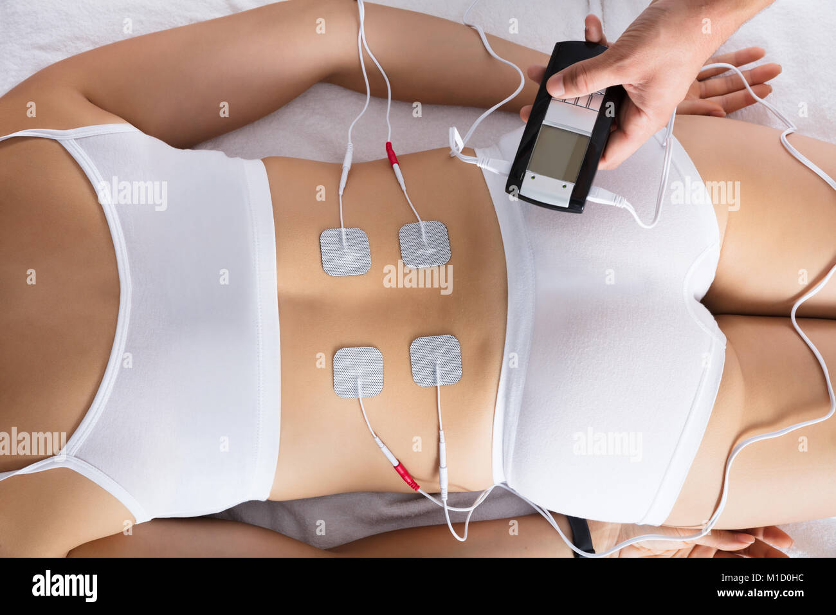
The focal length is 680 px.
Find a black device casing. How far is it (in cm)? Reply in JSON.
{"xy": [538, 114], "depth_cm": 57.6}
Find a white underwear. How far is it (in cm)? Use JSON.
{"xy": [607, 344], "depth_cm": 56.3}
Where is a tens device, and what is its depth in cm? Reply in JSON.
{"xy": [563, 138], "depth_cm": 57.1}
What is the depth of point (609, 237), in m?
0.577
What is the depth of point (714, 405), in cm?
57.0
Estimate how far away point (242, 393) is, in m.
0.567
